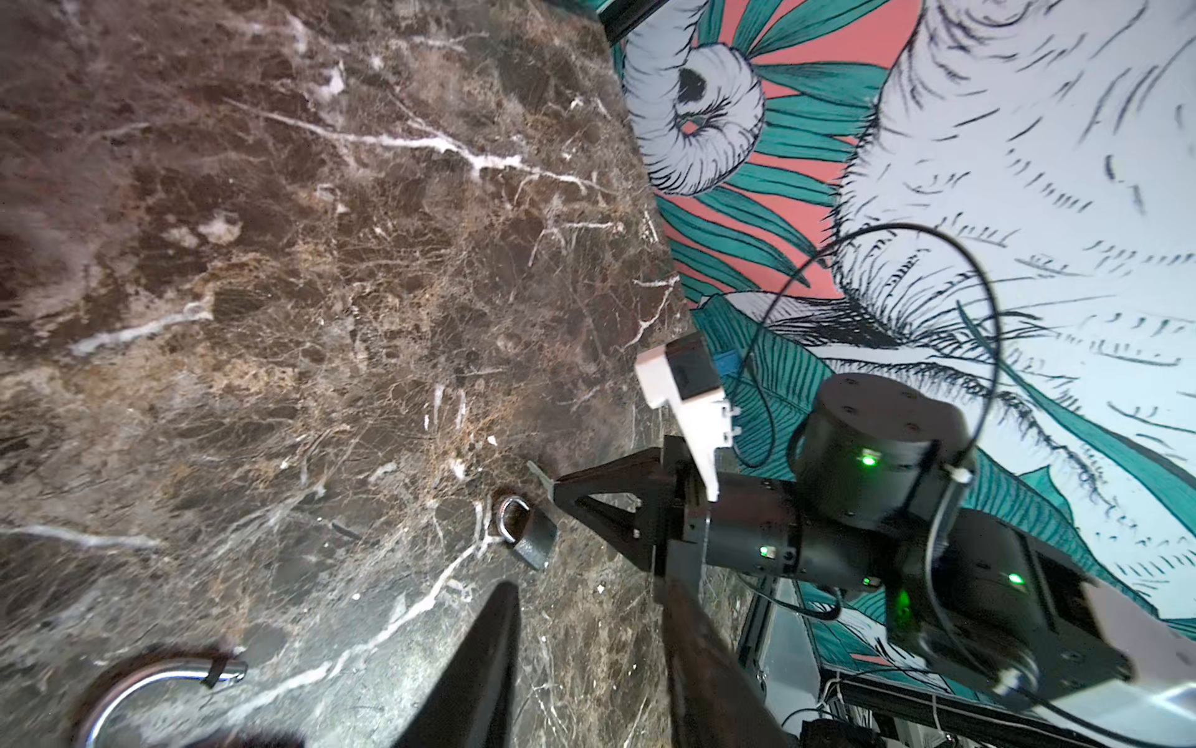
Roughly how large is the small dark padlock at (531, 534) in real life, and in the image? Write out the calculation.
True span ~ 4.9 cm
Opposite edges: (500, 503), (550, 553)
Span in the image = sqrt((550 - 500)**2 + (553 - 503)**2) = 71 px
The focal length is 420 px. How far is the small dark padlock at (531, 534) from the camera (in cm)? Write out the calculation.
Depth = focal length * true span / span in the image = 420 * 4.9 / 71 = 29.0 cm
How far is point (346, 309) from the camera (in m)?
0.23
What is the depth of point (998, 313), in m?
0.44
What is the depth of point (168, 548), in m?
0.16
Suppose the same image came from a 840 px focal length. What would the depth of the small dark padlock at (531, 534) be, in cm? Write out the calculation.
Depth = focal length * true span / span in the image = 840 * 4.9 / 71 = 58.0 cm
